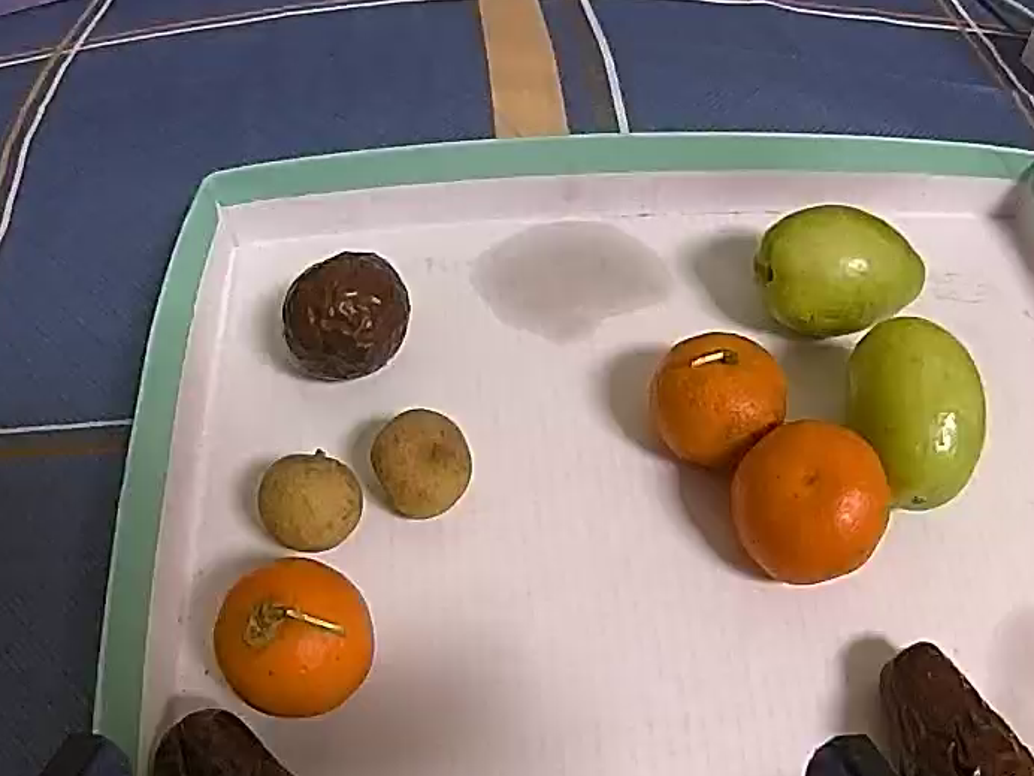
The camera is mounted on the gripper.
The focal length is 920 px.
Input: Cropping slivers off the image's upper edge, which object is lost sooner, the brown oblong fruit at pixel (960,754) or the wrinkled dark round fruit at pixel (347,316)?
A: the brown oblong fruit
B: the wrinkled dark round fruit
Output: B: the wrinkled dark round fruit
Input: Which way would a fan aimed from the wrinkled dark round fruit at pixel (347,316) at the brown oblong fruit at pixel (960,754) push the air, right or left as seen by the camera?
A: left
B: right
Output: B: right
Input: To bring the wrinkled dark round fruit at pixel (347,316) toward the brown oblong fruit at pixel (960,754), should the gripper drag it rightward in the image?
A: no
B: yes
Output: B: yes
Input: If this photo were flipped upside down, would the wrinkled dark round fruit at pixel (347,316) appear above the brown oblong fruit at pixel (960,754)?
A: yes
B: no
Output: B: no
